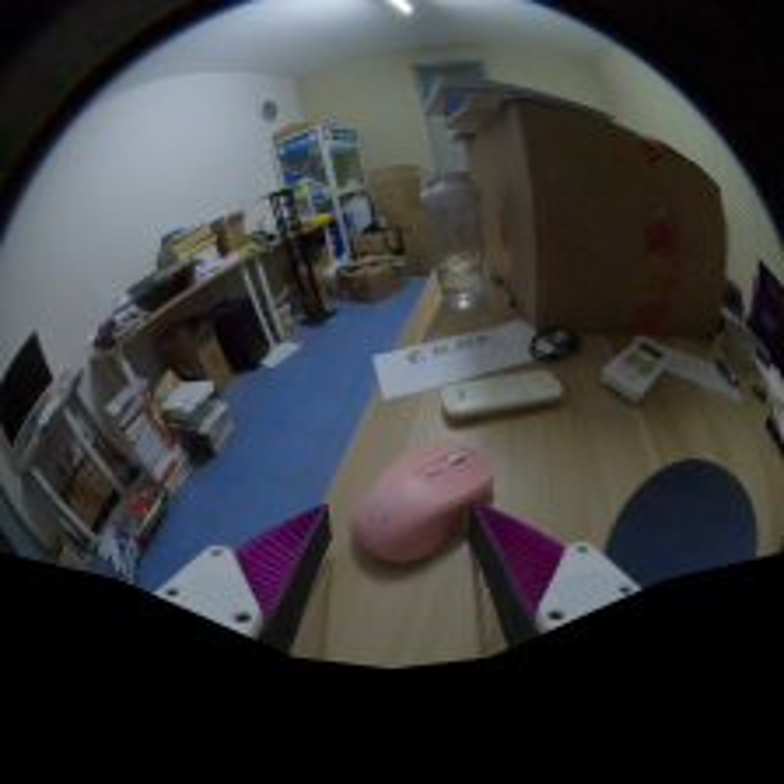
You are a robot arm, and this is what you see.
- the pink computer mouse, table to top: 44 millimetres
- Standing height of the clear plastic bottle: 202 millimetres
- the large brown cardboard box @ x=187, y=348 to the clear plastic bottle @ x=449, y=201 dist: 1863 millimetres
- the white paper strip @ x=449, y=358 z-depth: 365 millimetres
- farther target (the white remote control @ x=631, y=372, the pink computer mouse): the white remote control
